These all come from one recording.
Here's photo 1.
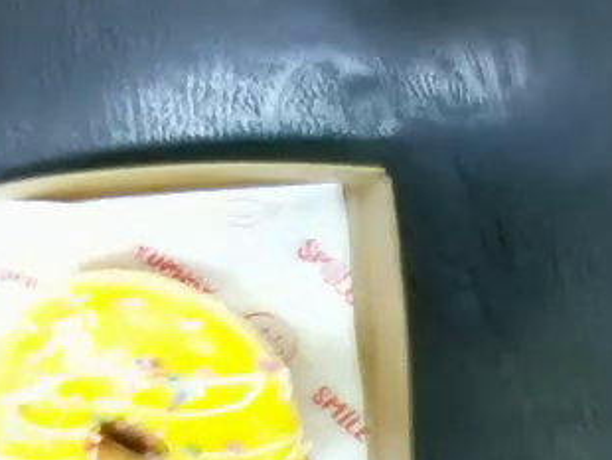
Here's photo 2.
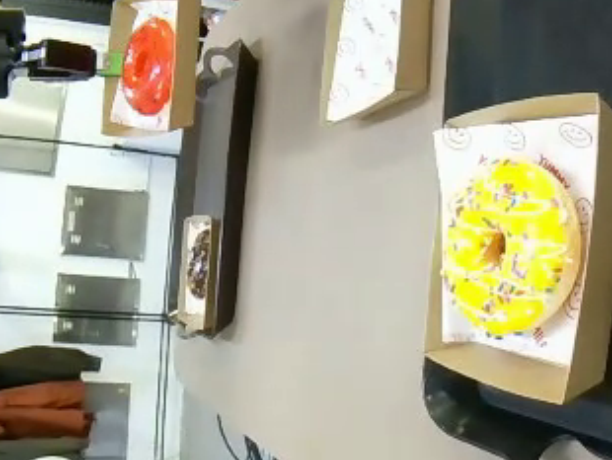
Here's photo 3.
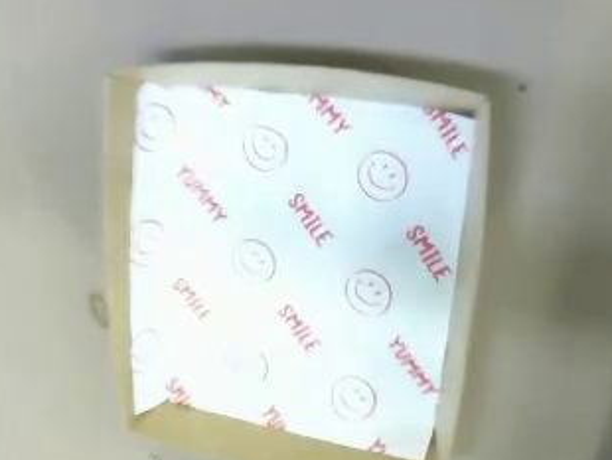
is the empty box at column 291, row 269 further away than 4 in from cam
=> Yes.
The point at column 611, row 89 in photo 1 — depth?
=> Around 6.9 in.
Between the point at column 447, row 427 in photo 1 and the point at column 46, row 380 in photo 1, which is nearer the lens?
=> The point at column 46, row 380 in photo 1.
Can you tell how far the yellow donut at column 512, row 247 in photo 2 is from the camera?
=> Around 13.7 in.
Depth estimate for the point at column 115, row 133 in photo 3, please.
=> Around 9.8 in.
